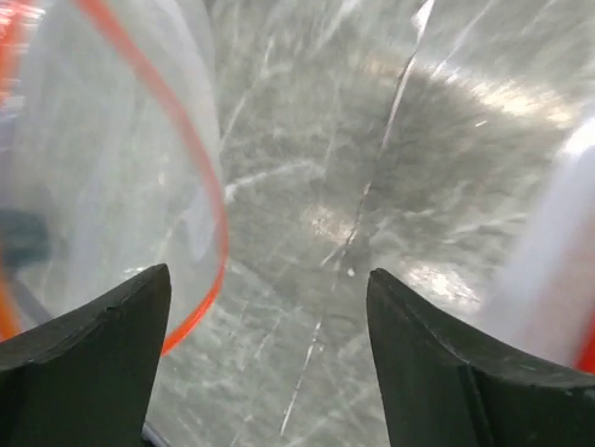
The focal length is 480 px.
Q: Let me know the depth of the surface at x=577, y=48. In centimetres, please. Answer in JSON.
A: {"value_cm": 22.9}
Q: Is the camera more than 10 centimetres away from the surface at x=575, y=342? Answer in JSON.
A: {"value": true}
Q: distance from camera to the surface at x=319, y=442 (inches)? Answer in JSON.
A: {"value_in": 13.6}
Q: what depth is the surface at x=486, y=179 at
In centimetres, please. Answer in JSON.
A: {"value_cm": 25.9}
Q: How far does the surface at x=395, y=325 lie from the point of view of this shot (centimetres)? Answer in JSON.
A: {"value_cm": 11.0}
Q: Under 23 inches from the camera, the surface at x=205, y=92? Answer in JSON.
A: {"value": true}
